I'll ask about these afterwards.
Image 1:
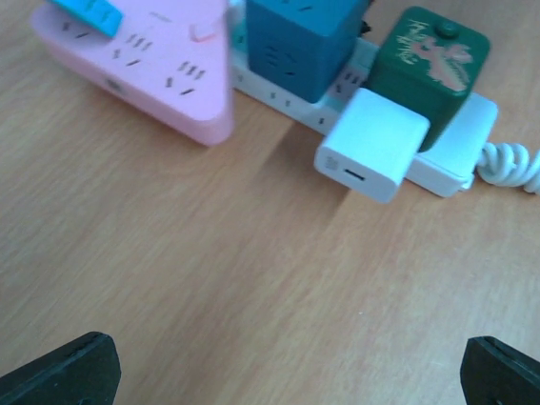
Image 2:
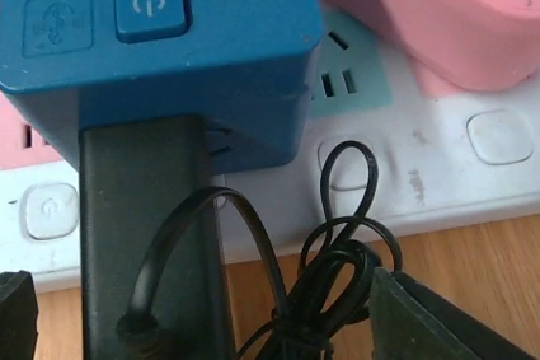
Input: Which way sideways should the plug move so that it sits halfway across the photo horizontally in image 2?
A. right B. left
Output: A. right
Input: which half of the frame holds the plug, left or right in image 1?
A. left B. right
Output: B. right
